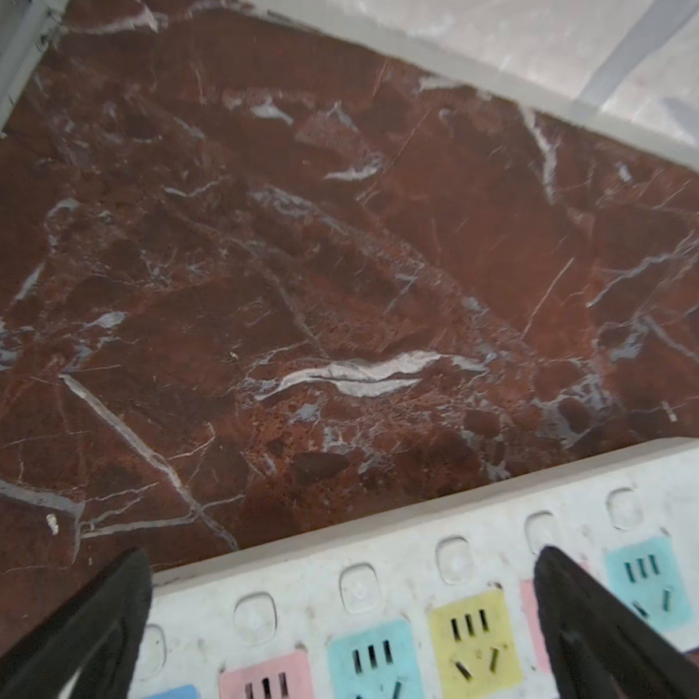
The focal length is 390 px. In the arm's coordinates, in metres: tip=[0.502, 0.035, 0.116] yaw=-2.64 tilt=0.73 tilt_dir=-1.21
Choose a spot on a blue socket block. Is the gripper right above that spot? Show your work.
Blue socket block: pixel (373, 663)
Spot straight below the gripper: (314, 514)
Gap right in the picture ~ 0.024 m
Gap up in the picture ~ -0.051 m
Picture right, in the arm's axes = (cos(yaw), sin(yaw)) = (cos(-2.64), sin(-2.64)) = (-0.877, -0.481)
Picture up, in the arm's axes = (-sin(yaw), cos(yaw)) = (0.481, -0.877)
Move = gap right * picture right + gap up * picture up = 0.024 * (-0.877, -0.481) + (-0.051) * (0.481, -0.877) = (-0.046, 0.033) m
New position = tip + move = (0.502, 0.035) + (-0.046, 0.033) = (0.456, 0.068) m
Length of the move = sqrt((-0.046)**2 + 0.033**2) = 0.057 m
Lined up (within 0.02 m)? 0.057 >= 0.02, so no
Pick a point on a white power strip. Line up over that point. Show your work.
White power strip: pixel (265, 605)
Spot straight below the gripper: (314, 514)
Gap right in the picture ~ -0.021 m
Gap up in the picture ~ -0.028 m
Picture right, in the arm's axes = (cos(yaw), sin(yaw)) = (cos(-2.64), sin(-2.64)) = (-0.877, -0.481)
Picture up, in the arm's axes = (-sin(yaw), cos(yaw)) = (0.481, -0.877)
Move = gap right * picture right + gap up * picture up = -0.021 * (-0.877, -0.481) + (-0.028) * (0.481, -0.877) = (0.005, 0.035) m
New position = tip + move = (0.502, 0.035) + (0.005, 0.035) = (0.507, 0.070) m
Length of the move = sqrt(0.005**2 + 0.035**2) = 0.035 m
Lined up already (within 0.02 m)? 0.035 >= 0.02, so no
